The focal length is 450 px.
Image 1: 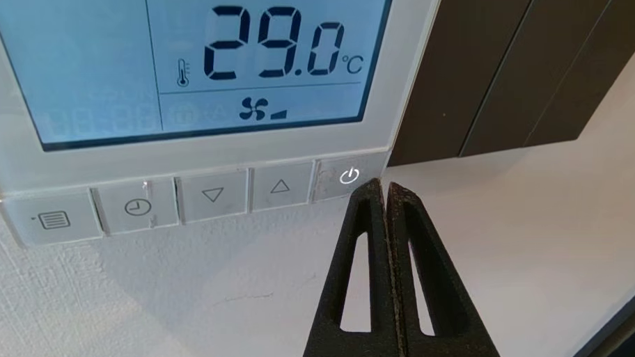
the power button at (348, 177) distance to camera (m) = 0.110
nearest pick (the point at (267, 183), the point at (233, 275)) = point at (267, 183)
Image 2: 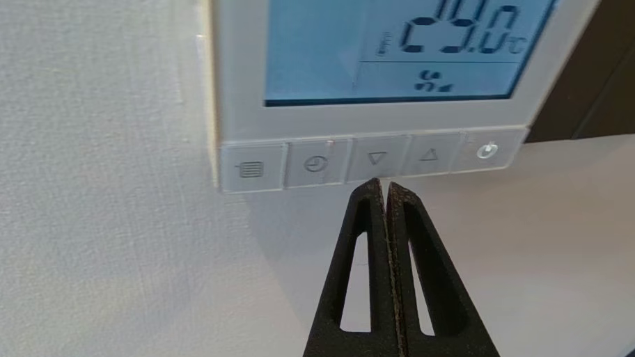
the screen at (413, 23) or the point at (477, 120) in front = screen at (413, 23)
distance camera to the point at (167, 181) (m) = 0.127
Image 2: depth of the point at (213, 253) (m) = 0.151
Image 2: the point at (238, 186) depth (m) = 0.111
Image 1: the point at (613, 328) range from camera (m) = 0.387
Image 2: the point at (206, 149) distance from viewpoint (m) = 0.124
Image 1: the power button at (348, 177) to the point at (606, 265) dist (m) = 0.268
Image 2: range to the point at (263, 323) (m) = 0.188
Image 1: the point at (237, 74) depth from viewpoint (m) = 0.090
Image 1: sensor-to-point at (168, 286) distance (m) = 0.148
